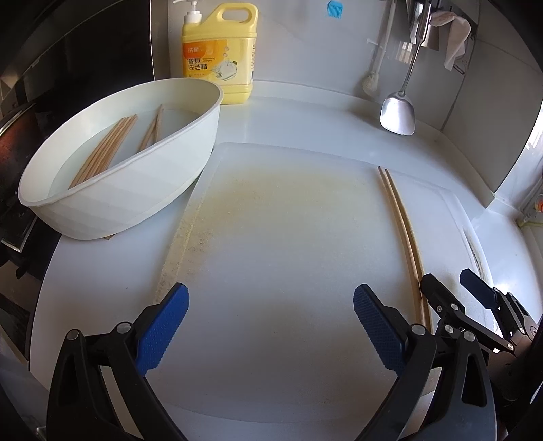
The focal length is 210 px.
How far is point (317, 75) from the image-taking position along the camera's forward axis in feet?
1.192

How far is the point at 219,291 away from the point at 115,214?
10.4cm

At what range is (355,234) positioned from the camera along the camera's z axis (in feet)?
0.573

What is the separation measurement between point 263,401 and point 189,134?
19.4 centimetres

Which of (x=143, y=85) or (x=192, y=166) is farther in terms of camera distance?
(x=143, y=85)

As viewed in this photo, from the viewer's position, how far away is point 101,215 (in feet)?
0.406

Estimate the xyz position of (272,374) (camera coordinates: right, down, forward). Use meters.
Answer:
(0.000, 0.090, 0.104)

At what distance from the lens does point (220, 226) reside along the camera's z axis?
0.167m

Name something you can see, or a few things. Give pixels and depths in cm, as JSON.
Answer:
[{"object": "brush", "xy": [373, 81], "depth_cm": 34.0}, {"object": "white oval basin", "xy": [118, 189], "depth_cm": 11.8}, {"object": "metal spatula", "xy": [399, 112], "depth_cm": 33.2}, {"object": "yellow detergent bottle", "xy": [219, 54], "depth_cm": 26.2}]

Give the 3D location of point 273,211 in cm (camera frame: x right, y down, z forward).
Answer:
(0.2, -1.3, 18.1)

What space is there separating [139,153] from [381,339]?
0.172 metres

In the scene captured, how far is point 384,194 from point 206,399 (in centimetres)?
25.5

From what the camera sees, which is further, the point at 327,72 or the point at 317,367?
the point at 327,72

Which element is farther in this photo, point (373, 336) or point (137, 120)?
point (137, 120)

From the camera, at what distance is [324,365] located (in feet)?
0.358

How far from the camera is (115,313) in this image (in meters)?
0.117

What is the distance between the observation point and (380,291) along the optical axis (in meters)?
0.143

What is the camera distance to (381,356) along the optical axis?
67mm
